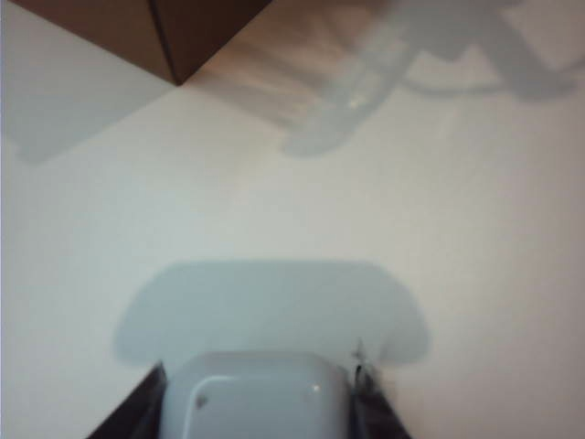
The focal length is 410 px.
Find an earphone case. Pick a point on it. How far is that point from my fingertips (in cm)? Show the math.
Where the fingertips would meet: pixel (259, 387), depth ≈ 9.5 cm
Earphone case: pixel (256, 394), depth ≈ 8.4 cm
Forward = object depth − fingertip depth = 8.4 − 9.5 = -1.1 cm
Right of the fingertips ≈ 0.0 cm
Down from the fingertips ≈ -0.3 cm
Straight-line distance = √(forward² + right² + down²) = √((-1.1)² + 0.0² + (-0.3)²) = 1.1 cm
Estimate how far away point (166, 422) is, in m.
0.080
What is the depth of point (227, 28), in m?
0.166
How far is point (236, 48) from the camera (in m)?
0.168
